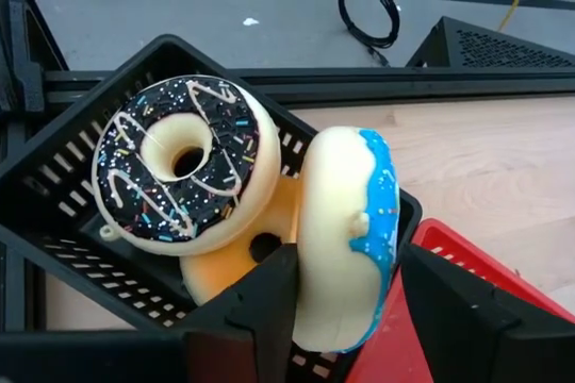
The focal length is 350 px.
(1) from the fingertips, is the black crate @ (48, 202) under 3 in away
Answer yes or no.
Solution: no
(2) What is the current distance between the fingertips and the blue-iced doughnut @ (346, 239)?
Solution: about 0.8 in
